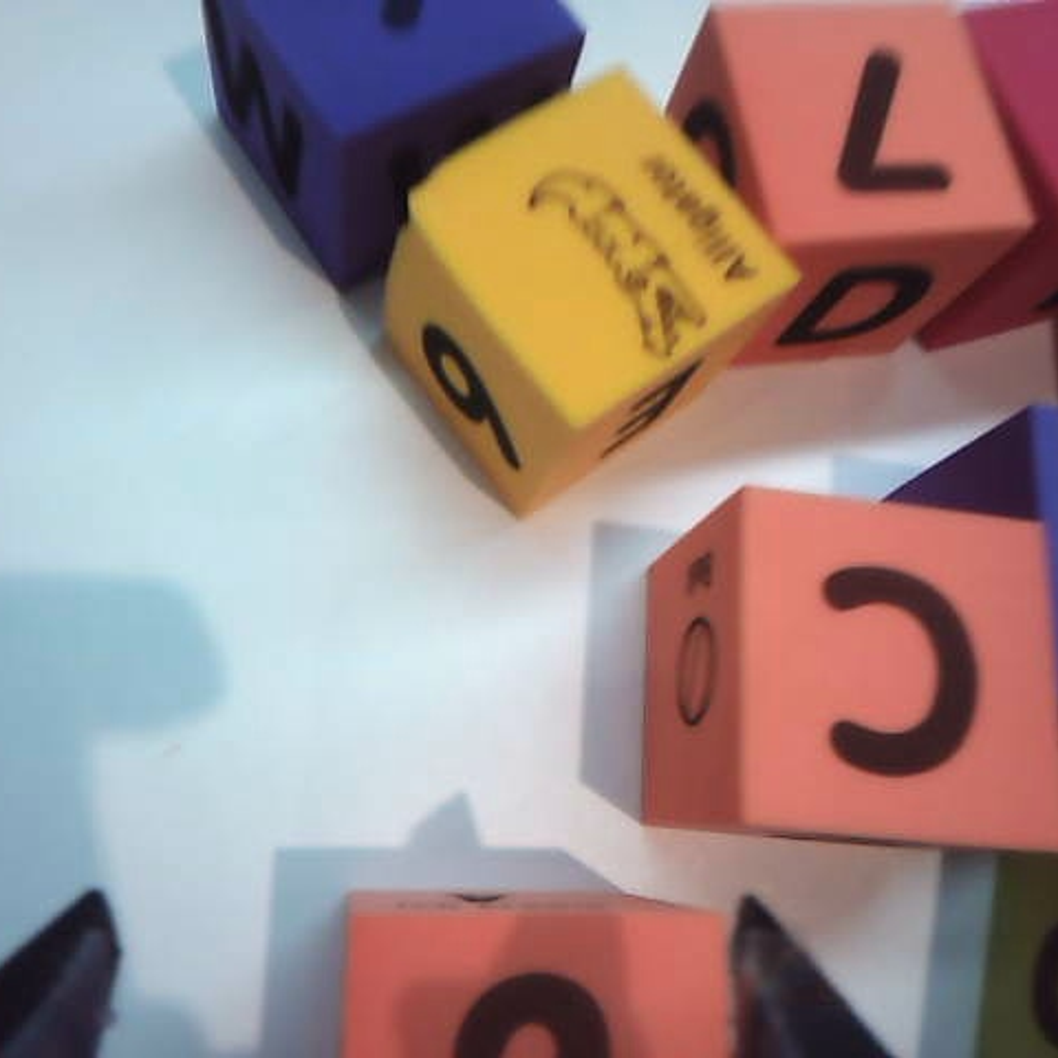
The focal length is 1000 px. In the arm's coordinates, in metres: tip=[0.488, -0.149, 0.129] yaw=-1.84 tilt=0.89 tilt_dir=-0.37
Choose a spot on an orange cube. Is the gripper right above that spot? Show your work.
Orange cube: pixel (534, 984)
Going straight down, the gripper lands at: (408, 930)
Gap right in the image ≈ 0.016 m
Gap up in the image ≈ -0.006 m
Image right, in the arm's axes = (cos(yaw), sin(yaw)) = (cos(-1.84), sin(-1.84)) = (-0.266, -0.964)
Image up, in the arm's axes = (-sin(yaw), cos(yaw)) = (0.964, -0.266)
Move = gap right · image right + gap up · image up = 0.016 · (-0.266, -0.964) + (-0.006) · (0.964, -0.266) = (-0.010, -0.014) m
Target = tip + move = (0.488, -0.149) + (-0.010, -0.014) = (0.478, -0.163) m
Length of the move = √((-0.010)² + (-0.014)²) = 0.017 m
Lined up (within 0.02 m)? 0.017 < 0.02, so yes
